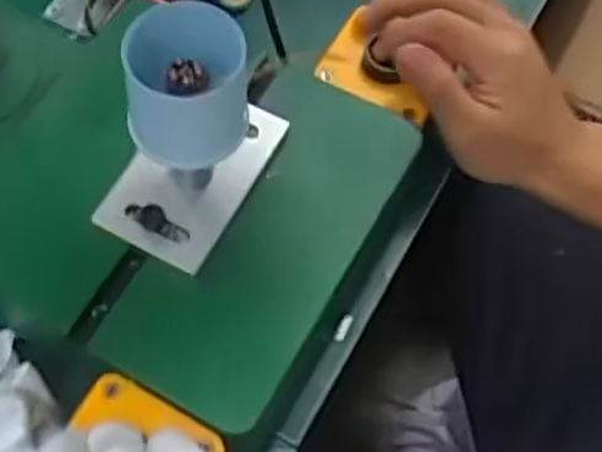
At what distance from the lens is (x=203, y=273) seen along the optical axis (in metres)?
0.41

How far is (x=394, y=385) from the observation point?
124.2 centimetres

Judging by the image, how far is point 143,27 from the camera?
34.3cm

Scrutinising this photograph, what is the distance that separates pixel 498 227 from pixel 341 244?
0.29m

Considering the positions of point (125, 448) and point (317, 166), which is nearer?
point (125, 448)

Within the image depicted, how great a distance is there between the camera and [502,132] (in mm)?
476

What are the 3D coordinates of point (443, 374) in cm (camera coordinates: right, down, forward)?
(19.7, 20.8, 124.9)

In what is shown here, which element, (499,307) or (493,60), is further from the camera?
(499,307)

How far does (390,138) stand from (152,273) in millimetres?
148

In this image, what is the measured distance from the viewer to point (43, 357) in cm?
44.9

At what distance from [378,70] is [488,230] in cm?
26.4

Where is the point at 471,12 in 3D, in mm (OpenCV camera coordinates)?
(91, -116, 475)

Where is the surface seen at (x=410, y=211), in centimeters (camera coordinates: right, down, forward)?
(6.4, -0.9, 51.8)

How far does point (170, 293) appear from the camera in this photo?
1.349ft

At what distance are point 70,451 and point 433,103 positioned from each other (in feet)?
0.85

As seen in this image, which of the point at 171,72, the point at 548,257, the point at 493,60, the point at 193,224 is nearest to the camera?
the point at 171,72

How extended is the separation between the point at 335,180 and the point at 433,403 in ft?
2.79

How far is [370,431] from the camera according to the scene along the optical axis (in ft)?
4.08

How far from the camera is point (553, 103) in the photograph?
48.0 centimetres

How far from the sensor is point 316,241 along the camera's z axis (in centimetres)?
43.9

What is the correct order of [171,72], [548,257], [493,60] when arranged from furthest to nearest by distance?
[548,257]
[493,60]
[171,72]

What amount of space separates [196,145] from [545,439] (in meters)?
0.47

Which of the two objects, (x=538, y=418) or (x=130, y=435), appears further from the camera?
(x=538, y=418)
